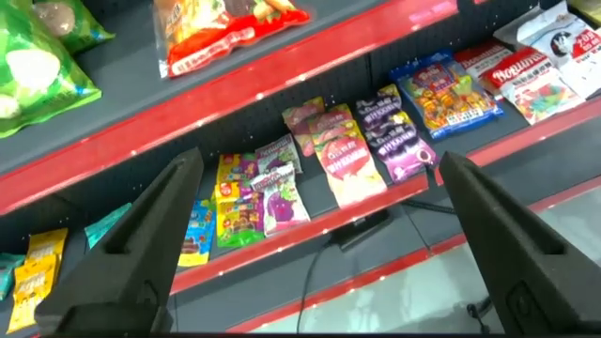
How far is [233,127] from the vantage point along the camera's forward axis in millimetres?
797

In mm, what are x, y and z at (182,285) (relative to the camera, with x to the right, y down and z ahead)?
(-267, 250, 715)

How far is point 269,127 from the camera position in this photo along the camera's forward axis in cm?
83.1

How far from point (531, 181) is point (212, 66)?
1.061 m

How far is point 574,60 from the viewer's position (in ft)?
2.217

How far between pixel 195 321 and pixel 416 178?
82.5 cm

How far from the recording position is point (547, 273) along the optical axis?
7.3 cm

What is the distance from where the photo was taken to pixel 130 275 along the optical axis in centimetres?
7.0

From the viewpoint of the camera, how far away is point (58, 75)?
0.386 meters

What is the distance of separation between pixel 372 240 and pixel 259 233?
0.465 m

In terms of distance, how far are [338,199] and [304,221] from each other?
8.8cm

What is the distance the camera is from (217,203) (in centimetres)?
74.5

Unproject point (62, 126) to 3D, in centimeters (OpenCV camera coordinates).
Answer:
(-29.3, -6.3, 38.4)

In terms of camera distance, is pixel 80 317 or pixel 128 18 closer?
pixel 80 317

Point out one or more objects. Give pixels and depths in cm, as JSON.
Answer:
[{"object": "candy packs", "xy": [343, 154], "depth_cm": 70.3}]

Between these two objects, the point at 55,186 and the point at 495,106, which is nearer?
the point at 55,186

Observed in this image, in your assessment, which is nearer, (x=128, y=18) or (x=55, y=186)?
(x=55, y=186)

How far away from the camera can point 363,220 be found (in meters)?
1.017
